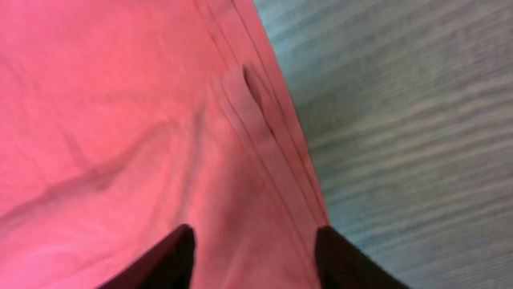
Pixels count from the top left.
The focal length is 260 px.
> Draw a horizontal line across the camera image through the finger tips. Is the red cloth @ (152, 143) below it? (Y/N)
N
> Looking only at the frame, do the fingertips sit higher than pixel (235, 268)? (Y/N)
Y
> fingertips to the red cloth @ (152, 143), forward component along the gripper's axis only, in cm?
approximately 7.6 cm
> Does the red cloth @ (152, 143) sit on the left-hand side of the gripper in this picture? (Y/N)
Y
